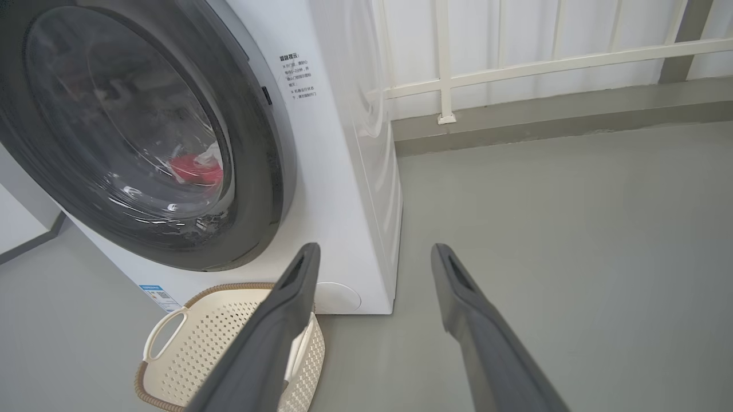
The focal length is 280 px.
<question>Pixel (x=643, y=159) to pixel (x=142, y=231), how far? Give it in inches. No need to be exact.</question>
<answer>52 inches</answer>
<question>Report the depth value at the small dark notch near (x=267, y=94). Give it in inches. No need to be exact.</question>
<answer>12 inches</answer>
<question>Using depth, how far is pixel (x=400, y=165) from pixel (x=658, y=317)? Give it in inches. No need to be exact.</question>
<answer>35 inches</answer>
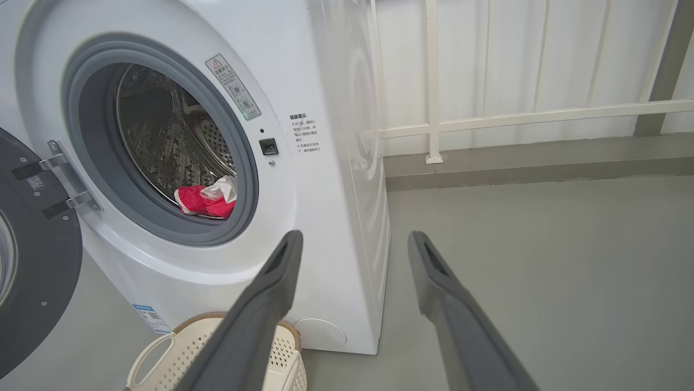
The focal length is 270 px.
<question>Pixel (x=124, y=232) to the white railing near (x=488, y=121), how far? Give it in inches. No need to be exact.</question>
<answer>51 inches</answer>
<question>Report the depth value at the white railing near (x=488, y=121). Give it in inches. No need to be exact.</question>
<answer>44 inches</answer>
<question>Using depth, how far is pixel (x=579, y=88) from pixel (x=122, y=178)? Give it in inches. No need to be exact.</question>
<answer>59 inches</answer>
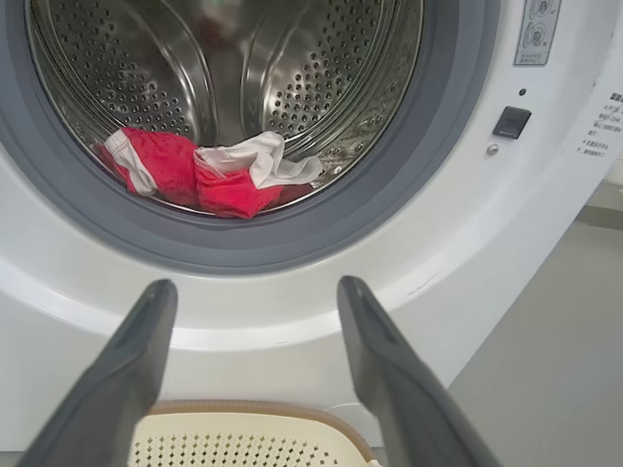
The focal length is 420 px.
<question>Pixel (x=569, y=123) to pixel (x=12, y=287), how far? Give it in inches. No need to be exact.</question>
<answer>17 inches</answer>
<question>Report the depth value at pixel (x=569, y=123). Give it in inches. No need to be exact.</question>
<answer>12 inches</answer>
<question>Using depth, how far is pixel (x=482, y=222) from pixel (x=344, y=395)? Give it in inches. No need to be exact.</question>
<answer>9 inches</answer>
